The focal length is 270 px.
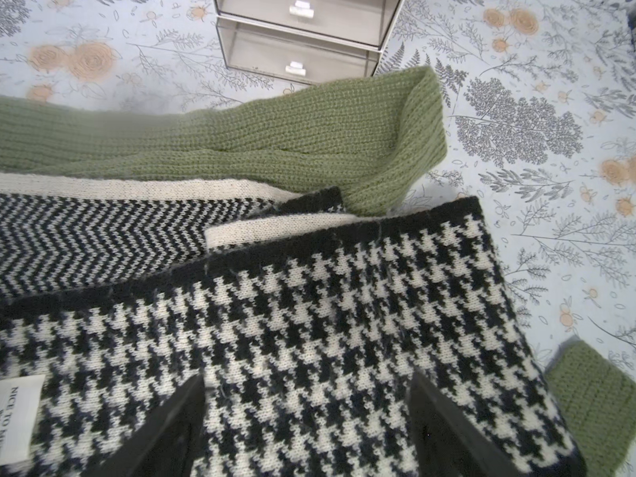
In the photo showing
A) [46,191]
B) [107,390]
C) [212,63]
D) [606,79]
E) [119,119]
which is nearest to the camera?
[107,390]

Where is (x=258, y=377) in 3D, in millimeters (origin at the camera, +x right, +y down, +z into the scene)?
(-42, 90, 184)

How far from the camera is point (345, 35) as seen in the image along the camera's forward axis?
237 millimetres

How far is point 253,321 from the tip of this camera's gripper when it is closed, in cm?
10.5

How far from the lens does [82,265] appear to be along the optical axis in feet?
0.695

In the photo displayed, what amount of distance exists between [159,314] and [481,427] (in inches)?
9.67

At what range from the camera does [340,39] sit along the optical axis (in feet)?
0.783

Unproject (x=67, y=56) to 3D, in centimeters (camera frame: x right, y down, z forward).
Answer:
(-25.4, -17.1, 25.8)

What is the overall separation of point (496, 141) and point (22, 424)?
0.479m

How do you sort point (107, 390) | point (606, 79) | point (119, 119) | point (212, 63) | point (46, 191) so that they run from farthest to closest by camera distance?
point (606, 79) > point (212, 63) > point (119, 119) > point (46, 191) > point (107, 390)

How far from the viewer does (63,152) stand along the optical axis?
0.776 feet

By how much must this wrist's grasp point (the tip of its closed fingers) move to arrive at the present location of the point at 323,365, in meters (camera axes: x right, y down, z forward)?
(0.007, 0.034, 0.096)

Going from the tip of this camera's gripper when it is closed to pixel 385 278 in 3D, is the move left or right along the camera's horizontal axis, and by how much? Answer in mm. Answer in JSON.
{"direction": "right", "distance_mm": 58}

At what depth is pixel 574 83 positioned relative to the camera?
0.340m

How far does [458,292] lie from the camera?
21.5 centimetres

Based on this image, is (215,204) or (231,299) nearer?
(231,299)

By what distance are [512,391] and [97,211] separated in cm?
35.2

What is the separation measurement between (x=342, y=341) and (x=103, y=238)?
0.694 ft

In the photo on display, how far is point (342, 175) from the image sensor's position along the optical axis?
263mm

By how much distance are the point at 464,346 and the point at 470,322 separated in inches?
0.68

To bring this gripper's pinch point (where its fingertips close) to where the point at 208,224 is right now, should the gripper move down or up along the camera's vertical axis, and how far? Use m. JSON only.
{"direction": "up", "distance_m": 0.062}

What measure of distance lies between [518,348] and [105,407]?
0.304m

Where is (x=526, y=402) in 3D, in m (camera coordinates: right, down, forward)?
(0.147, 0.108, 0.195)

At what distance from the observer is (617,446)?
9.42 inches

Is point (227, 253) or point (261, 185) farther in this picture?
point (261, 185)

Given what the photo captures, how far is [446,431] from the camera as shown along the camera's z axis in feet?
0.237
